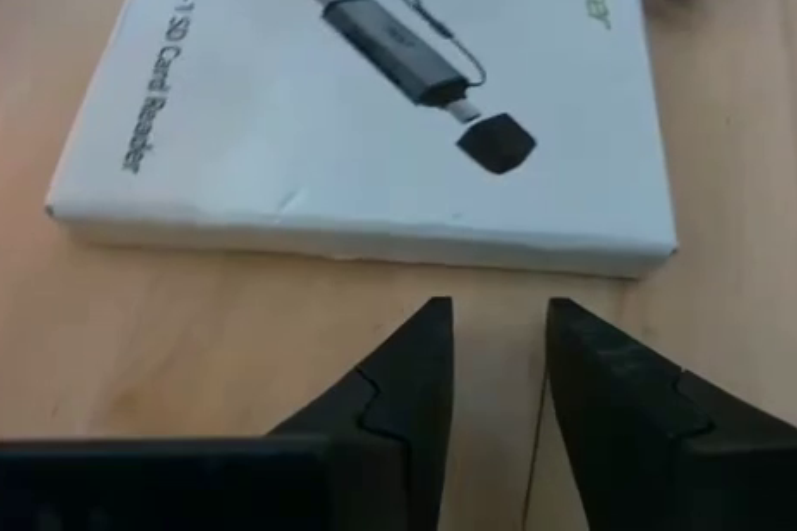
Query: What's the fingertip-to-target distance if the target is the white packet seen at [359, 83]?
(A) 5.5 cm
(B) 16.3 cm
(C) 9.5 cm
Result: A
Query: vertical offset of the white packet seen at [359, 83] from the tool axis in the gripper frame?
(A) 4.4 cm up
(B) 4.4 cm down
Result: A
